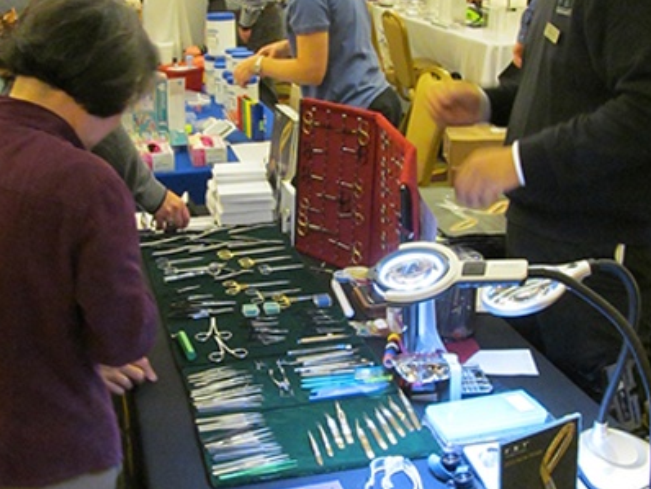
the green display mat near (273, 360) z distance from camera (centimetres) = 282
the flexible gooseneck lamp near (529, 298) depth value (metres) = 2.26
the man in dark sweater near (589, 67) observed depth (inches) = 109
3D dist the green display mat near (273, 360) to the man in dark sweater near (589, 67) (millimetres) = 810
